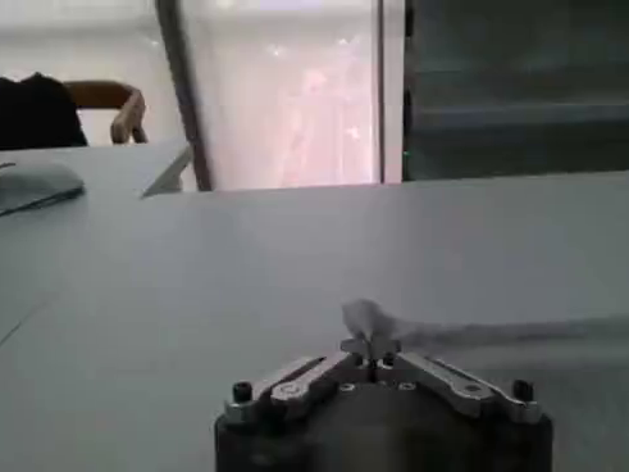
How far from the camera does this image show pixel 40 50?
5.019 ft

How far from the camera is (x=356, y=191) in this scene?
0.451 m

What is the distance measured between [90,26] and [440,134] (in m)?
1.222

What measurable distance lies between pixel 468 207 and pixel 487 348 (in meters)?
0.189

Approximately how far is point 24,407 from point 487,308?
0.283 metres

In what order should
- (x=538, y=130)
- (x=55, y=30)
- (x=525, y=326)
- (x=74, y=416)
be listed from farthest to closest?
(x=55, y=30), (x=538, y=130), (x=525, y=326), (x=74, y=416)

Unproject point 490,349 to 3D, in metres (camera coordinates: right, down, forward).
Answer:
(0.105, 0.068, 0.244)

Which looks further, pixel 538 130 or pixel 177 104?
pixel 177 104

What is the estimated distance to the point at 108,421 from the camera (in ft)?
0.754

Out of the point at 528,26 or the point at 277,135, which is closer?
the point at 528,26

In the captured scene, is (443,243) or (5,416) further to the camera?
(443,243)

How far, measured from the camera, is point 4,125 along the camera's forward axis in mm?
1303

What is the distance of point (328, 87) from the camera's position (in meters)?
1.477

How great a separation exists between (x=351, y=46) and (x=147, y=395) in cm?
138.0

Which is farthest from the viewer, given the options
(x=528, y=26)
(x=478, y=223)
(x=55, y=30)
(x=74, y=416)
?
(x=55, y=30)

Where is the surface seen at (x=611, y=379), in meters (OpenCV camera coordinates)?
(0.162, 0.078, 0.216)

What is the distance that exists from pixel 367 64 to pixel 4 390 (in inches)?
54.59

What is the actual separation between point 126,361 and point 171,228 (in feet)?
0.562

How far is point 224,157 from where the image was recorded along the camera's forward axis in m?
1.653

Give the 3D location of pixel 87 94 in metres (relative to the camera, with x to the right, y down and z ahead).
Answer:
(-0.730, -0.458, 1.417)

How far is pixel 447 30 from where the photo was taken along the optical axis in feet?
3.866

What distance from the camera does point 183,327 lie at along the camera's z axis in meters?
0.290

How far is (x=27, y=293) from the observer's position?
1.126 ft
